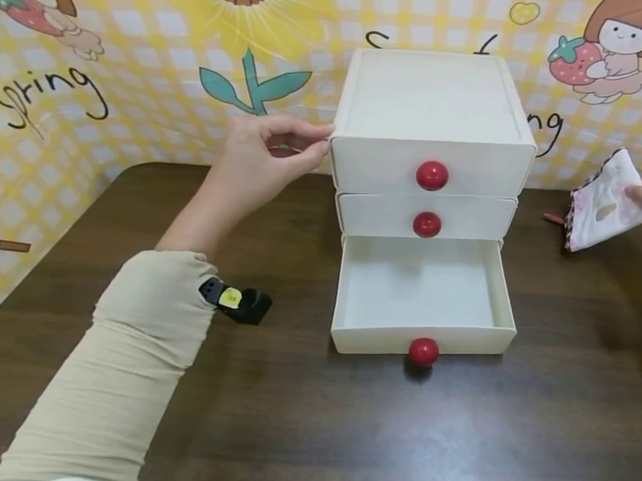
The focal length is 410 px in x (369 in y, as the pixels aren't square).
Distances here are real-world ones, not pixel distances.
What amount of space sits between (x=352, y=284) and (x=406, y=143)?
0.219 meters

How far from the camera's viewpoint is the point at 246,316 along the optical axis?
14.01 inches

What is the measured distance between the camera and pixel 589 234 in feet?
1.535

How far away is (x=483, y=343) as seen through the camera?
399 millimetres

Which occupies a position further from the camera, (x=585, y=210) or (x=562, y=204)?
(x=562, y=204)

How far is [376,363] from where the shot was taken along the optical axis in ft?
1.459

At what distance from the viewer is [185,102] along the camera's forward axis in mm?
583

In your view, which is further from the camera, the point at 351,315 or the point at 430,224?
the point at 351,315

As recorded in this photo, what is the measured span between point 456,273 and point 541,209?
0.207 meters

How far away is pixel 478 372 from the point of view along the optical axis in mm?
418

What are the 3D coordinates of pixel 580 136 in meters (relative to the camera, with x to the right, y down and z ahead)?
(0.348, -0.158, 0.496)

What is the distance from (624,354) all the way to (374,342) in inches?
11.01

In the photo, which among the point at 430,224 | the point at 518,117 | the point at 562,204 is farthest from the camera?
the point at 562,204

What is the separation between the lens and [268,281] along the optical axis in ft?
1.739

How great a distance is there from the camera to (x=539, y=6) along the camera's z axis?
1.281 feet

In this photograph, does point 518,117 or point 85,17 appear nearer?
point 518,117

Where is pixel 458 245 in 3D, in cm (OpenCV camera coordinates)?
(18.3, 0.8, 53.8)

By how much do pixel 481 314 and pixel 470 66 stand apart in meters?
0.319

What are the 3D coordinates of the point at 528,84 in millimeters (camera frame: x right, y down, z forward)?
(257, -219, 474)

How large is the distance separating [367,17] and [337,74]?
0.086 meters

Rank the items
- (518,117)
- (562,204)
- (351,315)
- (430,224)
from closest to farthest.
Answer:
(518,117) → (430,224) → (351,315) → (562,204)

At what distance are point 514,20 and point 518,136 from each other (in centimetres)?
17.6

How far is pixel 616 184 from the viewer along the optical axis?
444 mm
